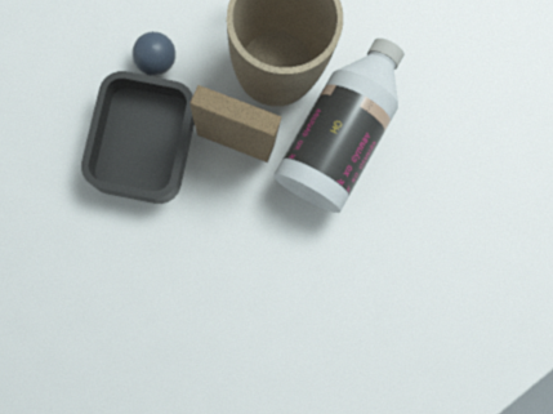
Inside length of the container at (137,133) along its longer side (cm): 9 centimeters
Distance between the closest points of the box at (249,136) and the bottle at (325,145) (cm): 1 centimeter
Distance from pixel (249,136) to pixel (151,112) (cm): 12 centimeters
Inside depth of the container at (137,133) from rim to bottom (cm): 3 centimeters
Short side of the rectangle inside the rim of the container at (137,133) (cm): 7 centimeters
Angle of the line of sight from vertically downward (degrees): 8°
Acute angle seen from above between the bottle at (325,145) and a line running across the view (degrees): 61°
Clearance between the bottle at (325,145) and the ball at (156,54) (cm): 13 centimeters
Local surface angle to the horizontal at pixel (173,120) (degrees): 0°
